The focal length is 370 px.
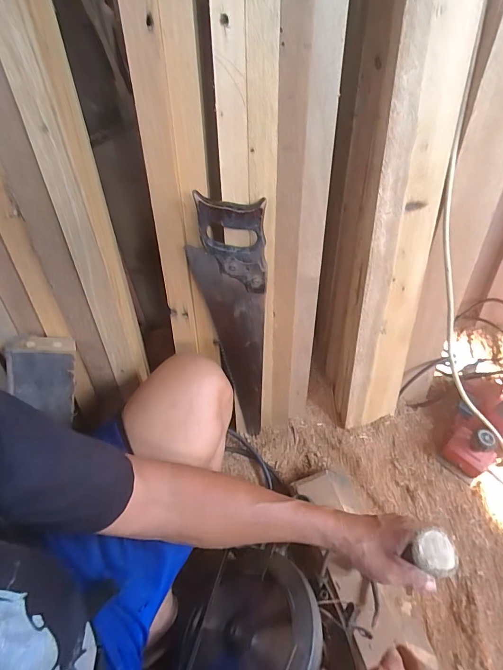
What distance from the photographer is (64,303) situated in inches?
19.55

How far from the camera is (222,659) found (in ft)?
1.521

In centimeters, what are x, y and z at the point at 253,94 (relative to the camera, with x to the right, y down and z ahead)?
(0.2, -28.1, 42.9)

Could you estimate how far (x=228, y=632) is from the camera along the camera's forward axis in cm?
48.2

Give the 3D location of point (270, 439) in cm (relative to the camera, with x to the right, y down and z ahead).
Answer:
(3.9, 21.7, 76.3)

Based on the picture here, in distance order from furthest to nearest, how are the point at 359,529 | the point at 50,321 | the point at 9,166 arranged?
1. the point at 50,321
2. the point at 359,529
3. the point at 9,166

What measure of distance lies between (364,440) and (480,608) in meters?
0.319

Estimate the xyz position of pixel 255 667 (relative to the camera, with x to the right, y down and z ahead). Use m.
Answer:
(0.004, 0.409, 0.451)

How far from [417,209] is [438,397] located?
0.448 m

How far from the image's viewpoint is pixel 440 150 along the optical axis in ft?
1.794

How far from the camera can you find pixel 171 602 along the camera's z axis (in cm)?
53.4

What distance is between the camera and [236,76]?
0.403 m

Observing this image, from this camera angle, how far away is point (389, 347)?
2.266 ft

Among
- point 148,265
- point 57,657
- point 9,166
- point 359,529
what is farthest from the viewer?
point 148,265

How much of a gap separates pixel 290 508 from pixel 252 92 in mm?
494

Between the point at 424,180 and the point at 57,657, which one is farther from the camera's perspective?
the point at 424,180

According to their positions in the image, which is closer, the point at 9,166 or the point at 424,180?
the point at 9,166

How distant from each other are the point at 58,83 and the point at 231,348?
41.4 cm

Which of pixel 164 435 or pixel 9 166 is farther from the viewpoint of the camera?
pixel 164 435

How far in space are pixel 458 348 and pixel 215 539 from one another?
0.783 meters

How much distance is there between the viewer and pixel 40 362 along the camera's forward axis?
19.68 inches

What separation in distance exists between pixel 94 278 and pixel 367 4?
692 mm

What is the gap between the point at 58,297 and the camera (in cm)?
49.0
